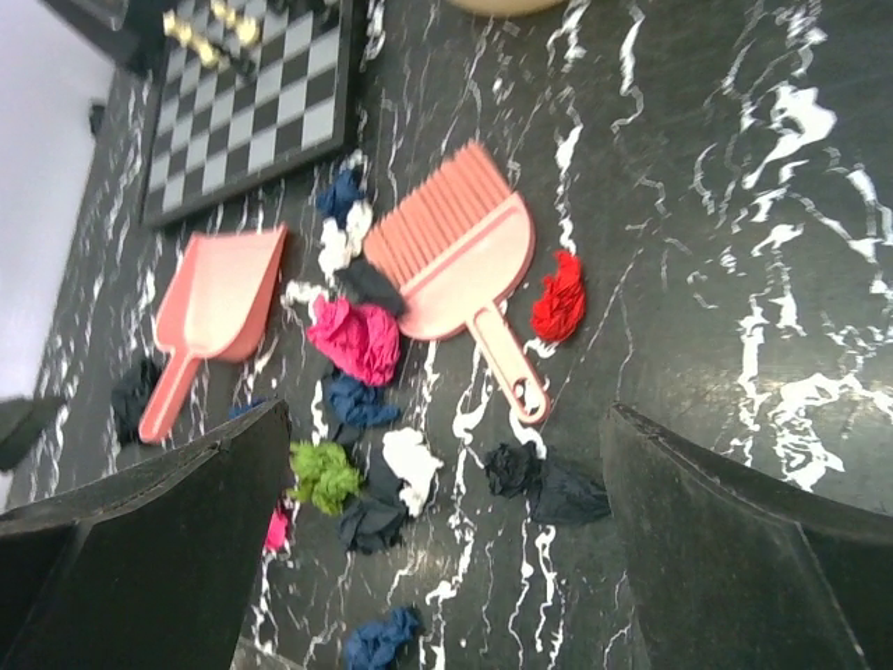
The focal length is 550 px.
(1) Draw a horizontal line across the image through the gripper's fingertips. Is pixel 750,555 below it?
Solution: Yes
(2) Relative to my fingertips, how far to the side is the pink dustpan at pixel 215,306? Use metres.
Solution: Left: 0.220m
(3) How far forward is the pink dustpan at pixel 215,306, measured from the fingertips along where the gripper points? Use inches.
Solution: Around 11.1in
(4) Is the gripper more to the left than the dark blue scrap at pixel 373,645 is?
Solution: No
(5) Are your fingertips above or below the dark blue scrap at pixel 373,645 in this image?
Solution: Above
